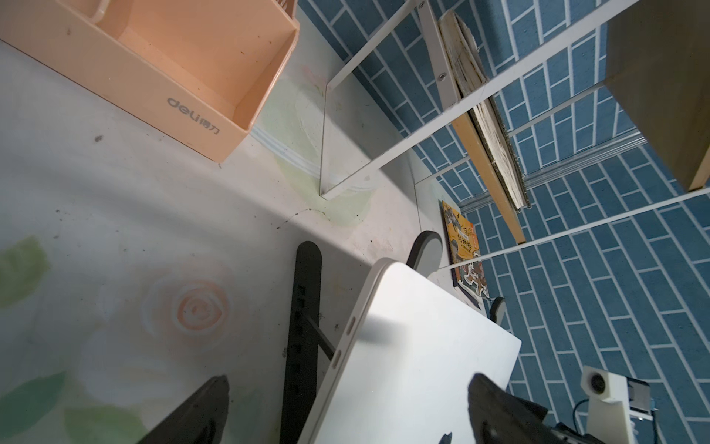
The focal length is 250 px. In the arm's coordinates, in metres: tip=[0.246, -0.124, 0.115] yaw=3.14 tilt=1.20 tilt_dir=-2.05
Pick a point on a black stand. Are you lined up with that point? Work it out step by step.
Black stand: at (304, 308)
Going straight down, the gripper lands at: (219, 375)
Error right in the picture ≈ 0.056 m
Error up in the picture ≈ 0.048 m
Picture right, in the arm's axes = (cos(yaw), sin(yaw)) = (cos(3.14), sin(3.14)) = (-1.000, 0.002)
Picture up, in the arm's axes = (-sin(yaw), cos(yaw)) = (-0.002, -1.000)
Move = error right * picture right + error up * picture up = 0.056 * (-1.000, 0.002) + 0.048 * (-0.002, -1.000) = (-0.056, -0.048) m
Goal = tip + move = (0.246, -0.124) + (-0.056, -0.048) = (0.190, -0.172) m
Distance to move = sqrt((-0.056)^2 + (-0.048)^2) = 0.074 m
Lined up (within 0.02 m)? 0.074 >= 0.02, so no
